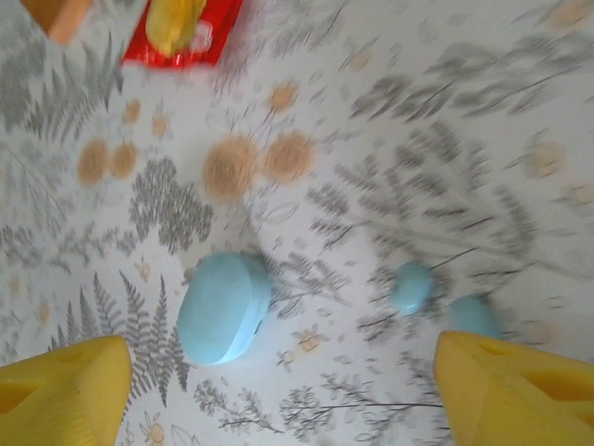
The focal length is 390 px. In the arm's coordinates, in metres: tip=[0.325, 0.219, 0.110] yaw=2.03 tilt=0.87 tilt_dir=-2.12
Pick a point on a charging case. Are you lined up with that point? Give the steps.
Charging case: pixel (225, 305)
Going straight down, the gripper lands at: (397, 333)
Error right in the image ≈ -0.076 m
Error up in the image ≈ 0.014 m
Image right, in the arm's axes = (cos(yaw), sin(yaw)) = (cos(2.03), sin(2.03)) = (-0.443, 0.896)
Image up, in the arm's axes = (-sin(yaw), cos(yaw)) = (-0.896, -0.443)
Move = error right × image right + error up × image up = -0.076 × (-0.443, 0.896) + 0.014 × (-0.896, -0.443) = (0.021, -0.074) m
Goal = tip + move = (0.325, 0.219) + (0.021, -0.074) = (0.346, 0.145) m
Length of the move = √(0.021² + (-0.074)²) = 0.077 m
Lined up (within 0.02 m)? 0.077 ≥ 0.02, so no
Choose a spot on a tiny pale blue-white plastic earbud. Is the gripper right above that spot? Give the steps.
Tiny pale blue-white plastic earbud: pixel (413, 283)
Going straight down, the gripper lands at: (397, 333)
Error right in the image ≈ 0.012 m
Error up in the image ≈ 0.021 m
Image right, in the arm's axes = (cos(yaw), sin(yaw)) = (cos(2.03), sin(2.03)) = (-0.443, 0.896)
Image up, in the arm's axes = (-sin(yaw), cos(yaw)) = (-0.896, -0.443)
Move = error right × image right + error up × image up = 0.012 × (-0.443, 0.896) + 0.021 × (-0.896, -0.443) = (-0.024, 0.001) m
Goal = tip + move = (0.325, 0.219) + (-0.024, 0.001) = (0.301, 0.220) m
Length of the move = √((-0.024)² + 0.001²) = 0.024 m
Lined up (within 0.02 m)? 0.024 ≥ 0.02, so no
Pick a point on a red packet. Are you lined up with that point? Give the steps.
Red packet: pixel (189, 16)
Going straight down, the gripper lands at: (397, 333)
Error right in the image ≈ -0.114 m
Error up in the image ≈ 0.206 m
Image right, in the arm's axes = (cos(yaw), sin(yaw)) = (cos(2.03), sin(2.03)) = (-0.443, 0.896)
Image up, in the arm's axes = (-sin(yaw), cos(yaw)) = (-0.896, -0.443)
Move = error right × image right + error up × image up = -0.114 × (-0.443, 0.896) + 0.206 × (-0.896, -0.443) = (-0.134, -0.193) m
Goal = tip + move = (0.325, 0.219) + (-0.134, -0.193) = (0.191, 0.026) m
Length of the move = √((-0.134)² + (-0.193)²) = 0.235 m
Lined up (within 0.02 m)? 0.235 ≥ 0.02, so no
